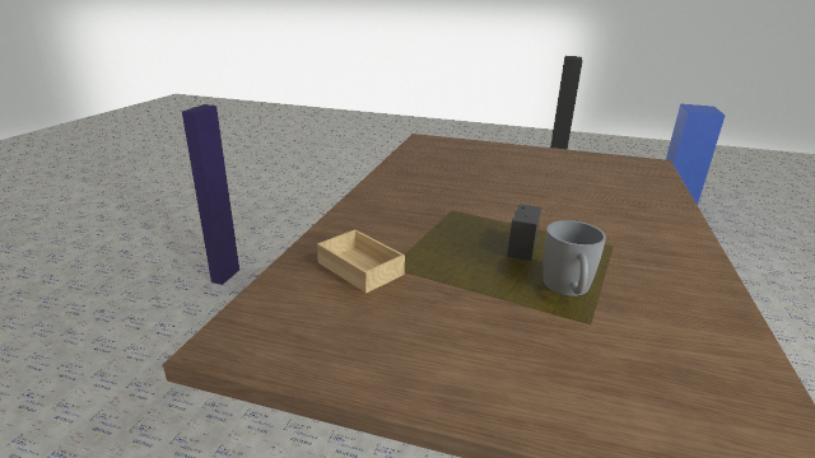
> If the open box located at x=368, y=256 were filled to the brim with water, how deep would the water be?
Roughly 3 cm.
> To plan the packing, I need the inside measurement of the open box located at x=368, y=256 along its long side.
Roughly 11 cm.
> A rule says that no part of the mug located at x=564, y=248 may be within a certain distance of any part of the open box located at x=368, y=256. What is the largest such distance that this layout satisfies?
Roughly 20 cm.
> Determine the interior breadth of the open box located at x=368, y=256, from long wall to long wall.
Roughly 7 cm.
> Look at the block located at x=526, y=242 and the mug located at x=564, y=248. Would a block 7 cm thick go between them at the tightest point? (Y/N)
N.
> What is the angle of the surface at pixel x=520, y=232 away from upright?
Roughly 0°.
